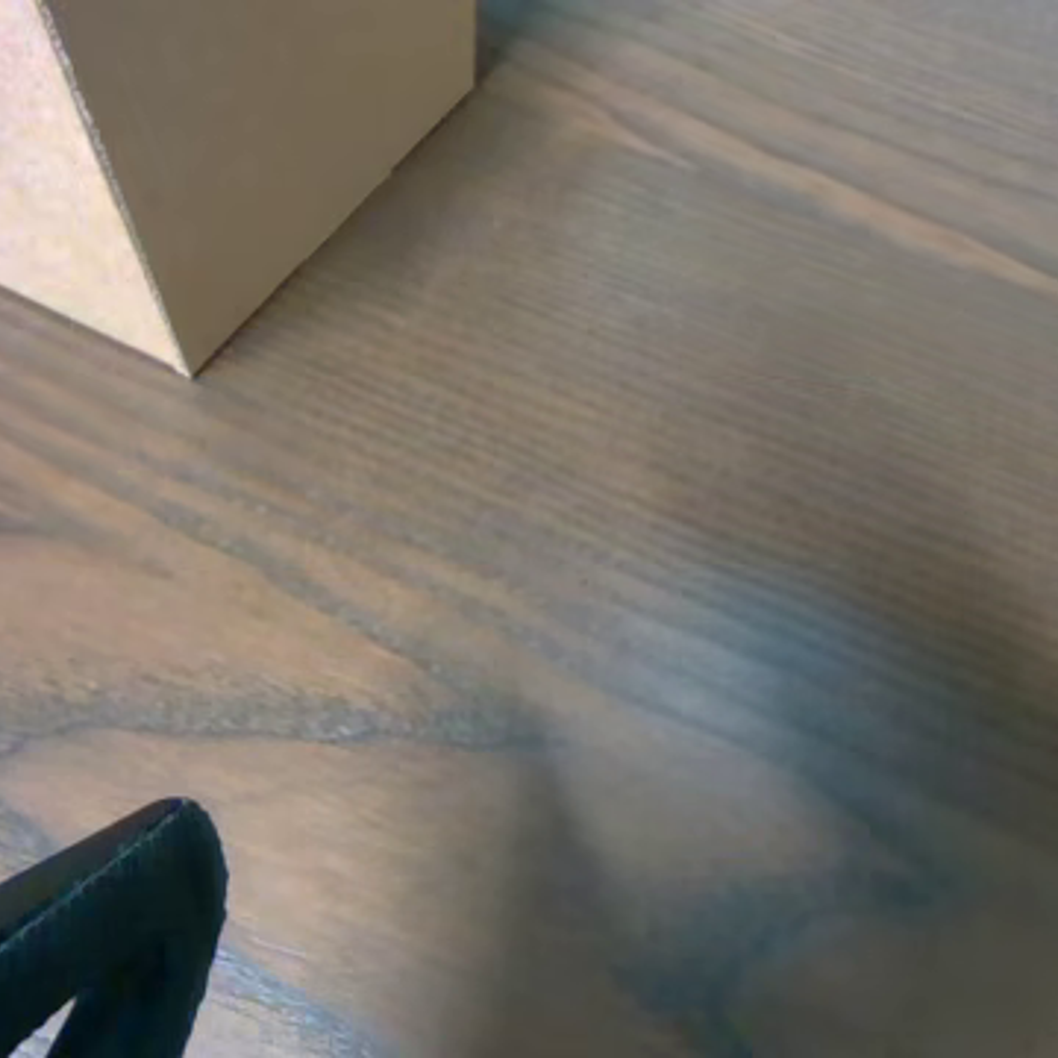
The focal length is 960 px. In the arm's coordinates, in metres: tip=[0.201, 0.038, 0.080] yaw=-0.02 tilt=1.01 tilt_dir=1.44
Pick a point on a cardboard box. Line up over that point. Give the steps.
Cardboard box: at (116, 148)
Spot straight below the gripper: (587, 993)
Error right in the picture ≈ -0.100 m
Error up in the picture ≈ 0.129 m
Picture right, in the arm's axes = (cos(yaw), sin(yaw)) = (cos(-0.02), sin(-0.02)) = (1.000, -0.020)
Picture up, in the arm's axes = (-sin(yaw), cos(yaw)) = (0.020, 1.000)
Move = error right · picture right + error up · picture up = -0.100 · (1.000, -0.020) + 0.129 · (0.020, 1.000) = (-0.097, 0.131) m
New position = tip + move = (0.201, 0.038) + (-0.097, 0.131) = (0.104, 0.169) m
Distance to move = √((-0.097)² + 0.131²) = 0.163 m
Lined up to begin with (within 0.02 m)? 0.163 ≥ 0.02, so no
